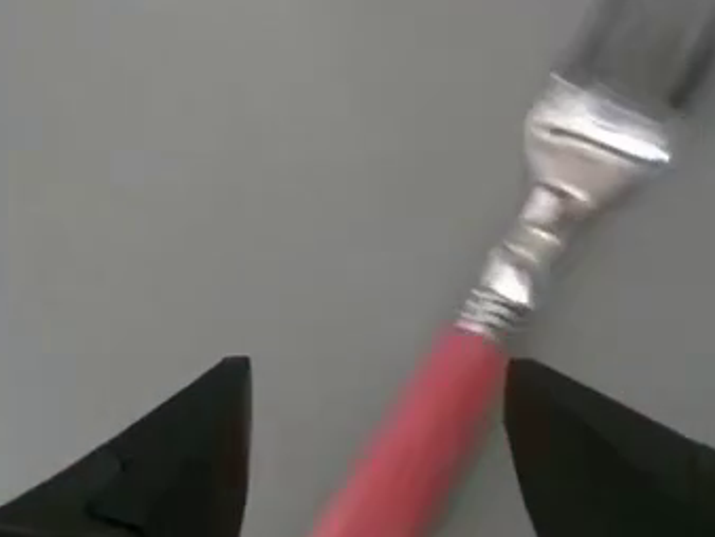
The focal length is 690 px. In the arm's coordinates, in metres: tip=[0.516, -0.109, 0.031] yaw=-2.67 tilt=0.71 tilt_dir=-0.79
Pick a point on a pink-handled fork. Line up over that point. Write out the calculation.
Pink-handled fork: pixel (485, 406)
Spot straight below the gripper: (403, 404)
Offset right in the picture ≈ 0.015 m
Offset up in the picture ≈ -0.001 m
Picture right, in the arm's axes = (cos(yaw), sin(yaw)) = (cos(-2.67), sin(-2.67)) = (-0.891, -0.454)
Picture up, in the arm's axes = (-sin(yaw), cos(yaw)) = (0.454, -0.891)
Move = offset right × picture right + offset up × picture up = 0.015 × (-0.891, -0.454) + (-0.001) × (0.454, -0.891) = (-0.014, -0.006) m
New position = tip + move = (0.516, -0.109) + (-0.014, -0.006) = (0.502, -0.115) m
Length of the move = √((-0.014)² + (-0.006)²) = 0.015 m
Already lined up (within 0.02 m)? 0.015 < 0.02, so yes
